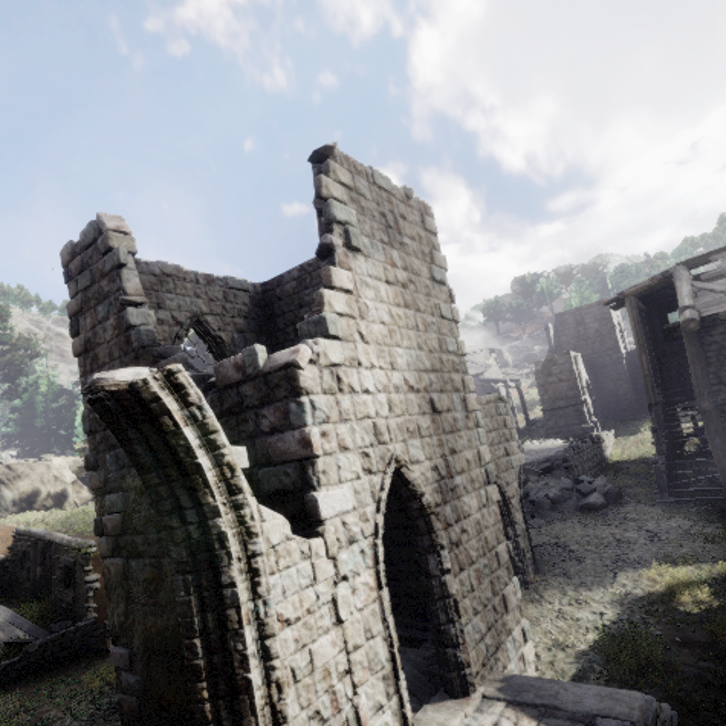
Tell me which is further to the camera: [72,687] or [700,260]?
[700,260]

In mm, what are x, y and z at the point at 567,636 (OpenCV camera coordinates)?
(4897, 6637, 11904)

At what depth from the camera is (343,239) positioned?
27.4 feet

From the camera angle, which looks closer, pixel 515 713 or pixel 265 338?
pixel 515 713

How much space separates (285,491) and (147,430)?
7.82 ft

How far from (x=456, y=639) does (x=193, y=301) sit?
31.6 feet

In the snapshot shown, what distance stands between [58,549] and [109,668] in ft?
20.7

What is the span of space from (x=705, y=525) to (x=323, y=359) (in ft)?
55.2

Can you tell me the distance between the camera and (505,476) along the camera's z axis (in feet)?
48.8

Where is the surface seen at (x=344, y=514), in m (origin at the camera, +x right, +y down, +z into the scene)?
(-0.27, 2.06, 6.52)

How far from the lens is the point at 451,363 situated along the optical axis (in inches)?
426

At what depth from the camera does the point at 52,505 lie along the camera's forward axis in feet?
101

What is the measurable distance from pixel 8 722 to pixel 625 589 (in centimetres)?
1566

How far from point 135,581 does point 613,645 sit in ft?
33.9

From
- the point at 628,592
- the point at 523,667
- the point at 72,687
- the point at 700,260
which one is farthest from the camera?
the point at 700,260

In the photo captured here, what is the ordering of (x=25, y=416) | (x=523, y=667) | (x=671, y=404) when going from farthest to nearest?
(x=25, y=416) > (x=671, y=404) > (x=523, y=667)

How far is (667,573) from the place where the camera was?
543 inches

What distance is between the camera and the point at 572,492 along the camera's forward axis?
20697 mm

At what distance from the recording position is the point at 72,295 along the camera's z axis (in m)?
9.93

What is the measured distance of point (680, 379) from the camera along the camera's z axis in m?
26.8

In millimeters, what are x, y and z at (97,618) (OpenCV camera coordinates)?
(-8119, 7783, 13859)

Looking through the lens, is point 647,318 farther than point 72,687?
Yes

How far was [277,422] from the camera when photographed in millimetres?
6659
